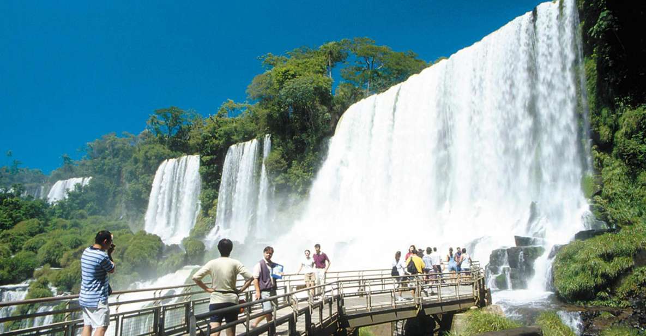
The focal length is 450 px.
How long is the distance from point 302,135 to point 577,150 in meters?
22.7

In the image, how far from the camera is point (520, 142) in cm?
2089

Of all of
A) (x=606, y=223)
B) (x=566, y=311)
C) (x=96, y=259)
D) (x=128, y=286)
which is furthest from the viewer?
(x=128, y=286)

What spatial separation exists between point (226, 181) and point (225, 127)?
24.9ft

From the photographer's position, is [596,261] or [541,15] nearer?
[596,261]

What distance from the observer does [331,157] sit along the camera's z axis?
3428 centimetres

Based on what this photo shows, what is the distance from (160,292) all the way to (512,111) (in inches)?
726

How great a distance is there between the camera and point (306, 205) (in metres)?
35.1

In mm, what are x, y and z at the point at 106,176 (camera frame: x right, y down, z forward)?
(-38195, 1491, 79500)

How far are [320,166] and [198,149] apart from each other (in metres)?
26.0

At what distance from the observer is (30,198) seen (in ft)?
207

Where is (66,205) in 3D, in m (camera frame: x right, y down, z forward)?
(-36.98, 5.38, 64.88)

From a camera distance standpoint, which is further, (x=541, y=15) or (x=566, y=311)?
(x=541, y=15)

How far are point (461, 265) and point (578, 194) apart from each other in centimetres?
770

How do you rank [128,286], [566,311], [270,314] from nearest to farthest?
[270,314], [566,311], [128,286]

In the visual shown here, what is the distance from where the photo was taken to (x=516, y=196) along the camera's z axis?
2045cm

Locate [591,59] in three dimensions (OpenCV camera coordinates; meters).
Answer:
(10.97, -4.44, 18.39)

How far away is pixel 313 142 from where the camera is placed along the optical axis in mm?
36875

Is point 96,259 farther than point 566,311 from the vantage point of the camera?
No

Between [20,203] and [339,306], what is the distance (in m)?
50.3

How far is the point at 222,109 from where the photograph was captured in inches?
2383

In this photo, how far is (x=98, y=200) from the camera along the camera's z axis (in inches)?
2842

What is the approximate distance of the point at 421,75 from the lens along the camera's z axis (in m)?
28.0
